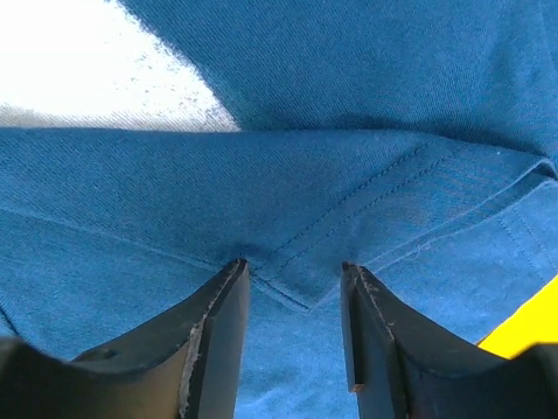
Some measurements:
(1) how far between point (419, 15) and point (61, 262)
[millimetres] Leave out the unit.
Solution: 119
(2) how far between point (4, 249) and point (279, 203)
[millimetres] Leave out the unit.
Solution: 74
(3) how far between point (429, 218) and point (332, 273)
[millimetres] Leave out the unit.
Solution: 37
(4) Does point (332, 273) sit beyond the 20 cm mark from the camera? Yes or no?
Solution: no
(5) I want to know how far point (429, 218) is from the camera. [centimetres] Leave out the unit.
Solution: 14.7
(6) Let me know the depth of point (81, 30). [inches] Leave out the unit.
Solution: 4.0
